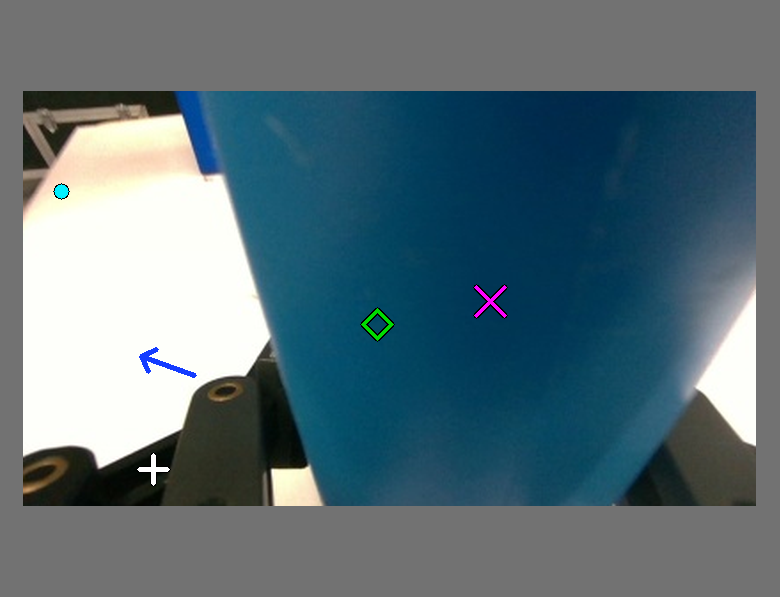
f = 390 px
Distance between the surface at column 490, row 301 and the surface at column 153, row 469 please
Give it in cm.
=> 6.9 cm
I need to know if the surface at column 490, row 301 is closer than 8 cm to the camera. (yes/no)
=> yes
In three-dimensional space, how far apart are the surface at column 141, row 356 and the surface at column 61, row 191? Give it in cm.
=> 25.5 cm
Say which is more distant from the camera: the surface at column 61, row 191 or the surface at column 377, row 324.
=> the surface at column 61, row 191
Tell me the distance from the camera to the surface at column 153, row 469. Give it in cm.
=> 7.0 cm
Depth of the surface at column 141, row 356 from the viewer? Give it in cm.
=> 20.0 cm
